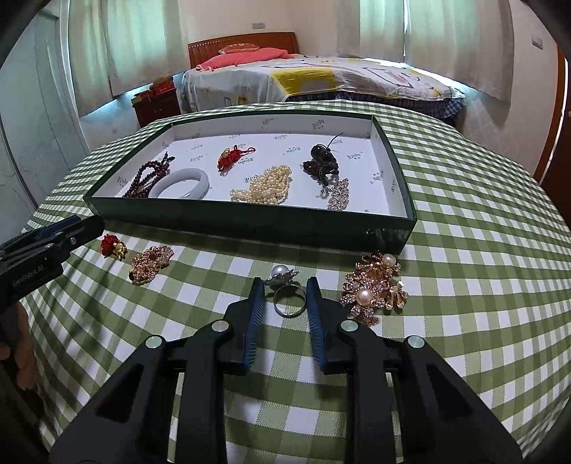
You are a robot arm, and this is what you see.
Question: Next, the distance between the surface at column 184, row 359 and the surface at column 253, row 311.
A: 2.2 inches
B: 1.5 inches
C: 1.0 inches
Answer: B: 1.5 inches

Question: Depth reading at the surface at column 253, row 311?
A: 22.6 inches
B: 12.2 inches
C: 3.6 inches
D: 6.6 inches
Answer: C: 3.6 inches

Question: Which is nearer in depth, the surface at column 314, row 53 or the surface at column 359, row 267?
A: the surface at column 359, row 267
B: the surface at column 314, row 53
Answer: A: the surface at column 359, row 267

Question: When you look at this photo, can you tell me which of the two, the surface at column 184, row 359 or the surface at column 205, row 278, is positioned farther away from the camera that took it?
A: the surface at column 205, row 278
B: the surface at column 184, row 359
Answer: A: the surface at column 205, row 278

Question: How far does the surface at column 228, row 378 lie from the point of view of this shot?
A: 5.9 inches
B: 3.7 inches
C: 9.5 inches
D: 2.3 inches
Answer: B: 3.7 inches

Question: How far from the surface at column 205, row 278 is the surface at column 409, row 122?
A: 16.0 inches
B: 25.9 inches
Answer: A: 16.0 inches

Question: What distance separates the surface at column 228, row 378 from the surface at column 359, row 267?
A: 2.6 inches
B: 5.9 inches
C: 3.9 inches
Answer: C: 3.9 inches

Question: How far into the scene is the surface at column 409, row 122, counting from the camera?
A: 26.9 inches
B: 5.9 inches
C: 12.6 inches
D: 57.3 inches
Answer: C: 12.6 inches

